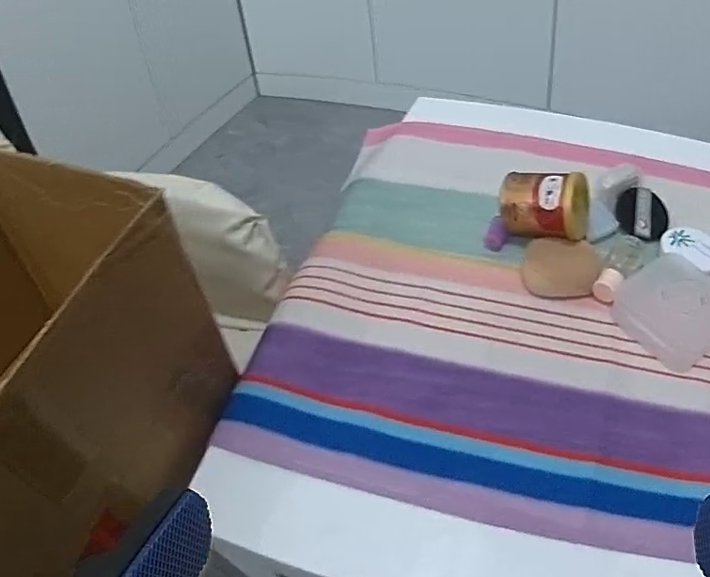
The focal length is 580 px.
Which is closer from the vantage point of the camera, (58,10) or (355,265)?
(355,265)

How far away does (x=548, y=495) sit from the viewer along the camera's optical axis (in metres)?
0.322

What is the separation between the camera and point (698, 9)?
0.935 metres

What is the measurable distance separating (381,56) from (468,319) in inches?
46.62

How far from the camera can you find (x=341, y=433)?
376 millimetres

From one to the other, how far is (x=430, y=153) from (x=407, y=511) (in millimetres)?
375

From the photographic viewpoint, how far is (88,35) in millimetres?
1116

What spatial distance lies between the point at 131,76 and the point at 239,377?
111.9cm

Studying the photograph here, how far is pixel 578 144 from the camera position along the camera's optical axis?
56.6cm

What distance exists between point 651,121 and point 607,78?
148mm

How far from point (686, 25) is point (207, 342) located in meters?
1.140

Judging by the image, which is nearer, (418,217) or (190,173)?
(418,217)

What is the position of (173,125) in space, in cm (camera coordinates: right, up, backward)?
(-49.4, 43.3, -145.3)

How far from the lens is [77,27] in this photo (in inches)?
42.55

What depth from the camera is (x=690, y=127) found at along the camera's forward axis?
113.0 cm

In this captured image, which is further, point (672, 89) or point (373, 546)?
point (672, 89)

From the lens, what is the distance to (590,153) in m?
0.552

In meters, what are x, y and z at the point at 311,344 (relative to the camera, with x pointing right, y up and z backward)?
(-0.033, -0.042, -0.431)

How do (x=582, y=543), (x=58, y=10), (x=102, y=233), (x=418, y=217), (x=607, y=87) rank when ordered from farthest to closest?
(x=607, y=87)
(x=58, y=10)
(x=418, y=217)
(x=102, y=233)
(x=582, y=543)

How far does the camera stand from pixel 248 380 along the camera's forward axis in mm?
416

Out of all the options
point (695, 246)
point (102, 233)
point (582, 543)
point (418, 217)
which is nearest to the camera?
point (582, 543)

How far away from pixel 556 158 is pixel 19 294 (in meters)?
0.554

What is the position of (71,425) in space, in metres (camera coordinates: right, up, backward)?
(-0.151, -0.068, -0.271)
